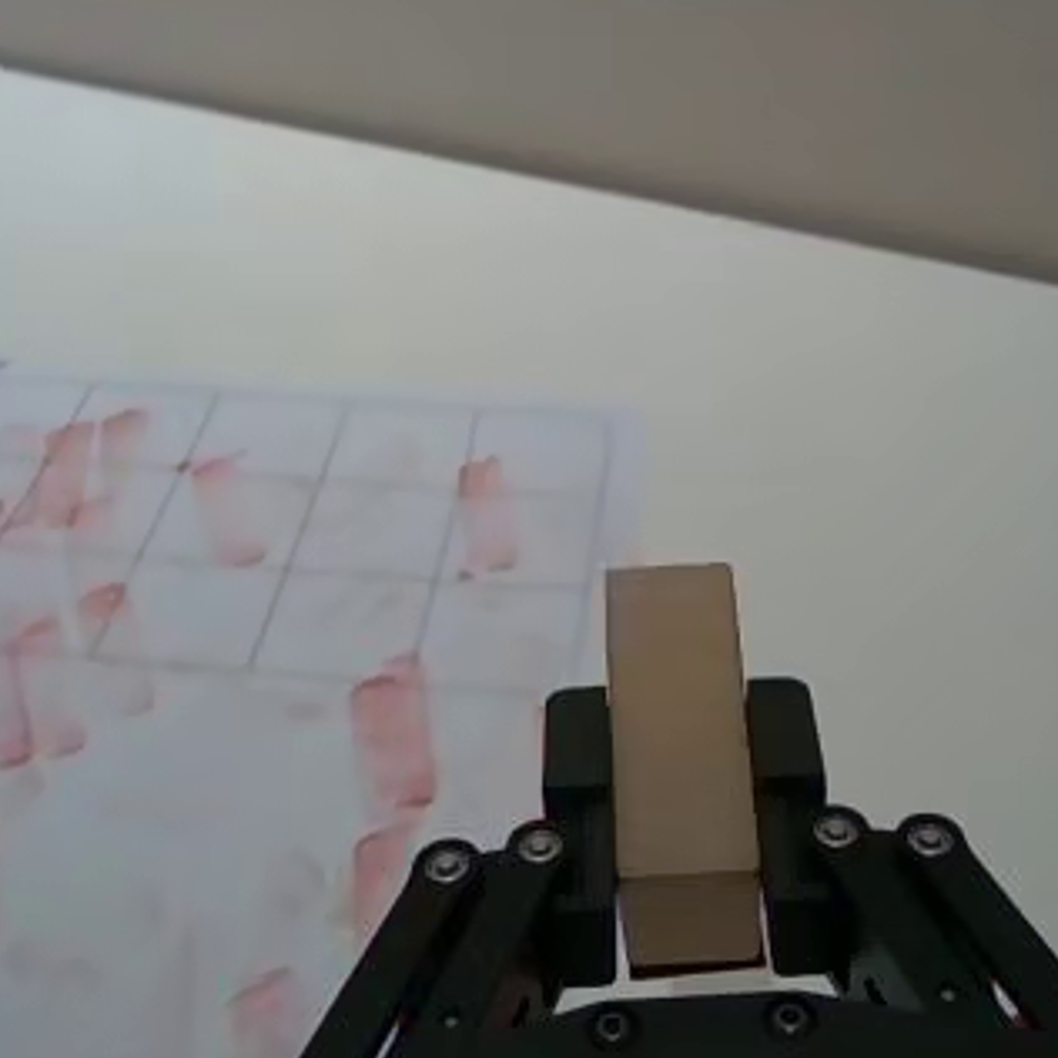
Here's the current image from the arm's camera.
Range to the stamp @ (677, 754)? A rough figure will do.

16 cm from the camera.

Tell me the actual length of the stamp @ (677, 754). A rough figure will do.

It's 5 cm long.

